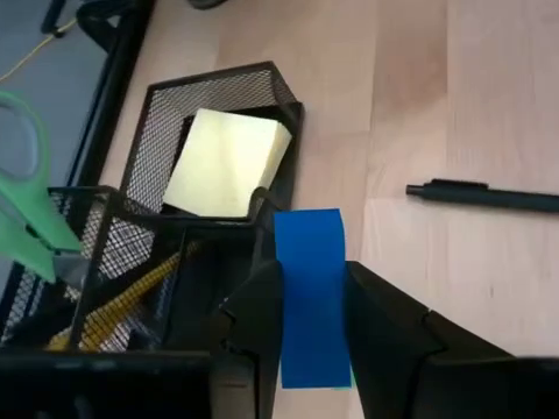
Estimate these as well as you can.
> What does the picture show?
A dark gripper holds a blue rectangular object over a light wooden desk, beside a black mesh organizer and a black pen.
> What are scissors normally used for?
They are used for cutting things such as paper.
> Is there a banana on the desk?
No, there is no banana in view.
> Of the point at (x=151, y=170) and the point at (x=514, y=49), which is a longer way from the camera?
the point at (x=151, y=170)
> How much more distant from the viewpoint is the point at (x=75, y=178) than the point at (x=209, y=214)?
2.8 inches
> Less than 9.3 inches from the camera: is that where the blue eraser at (x=309, y=251) is?
yes
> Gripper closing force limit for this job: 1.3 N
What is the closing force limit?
1.3 N
